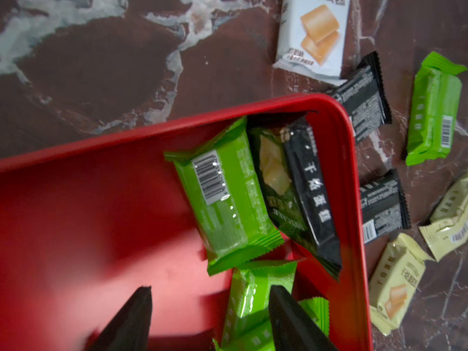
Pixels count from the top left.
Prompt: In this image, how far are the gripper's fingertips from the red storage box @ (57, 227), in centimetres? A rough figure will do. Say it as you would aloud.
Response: Eight centimetres.

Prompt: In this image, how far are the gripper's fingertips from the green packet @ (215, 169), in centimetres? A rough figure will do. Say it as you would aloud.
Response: Six centimetres.

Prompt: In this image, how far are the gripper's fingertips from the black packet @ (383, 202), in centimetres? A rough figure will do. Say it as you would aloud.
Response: Sixteen centimetres.

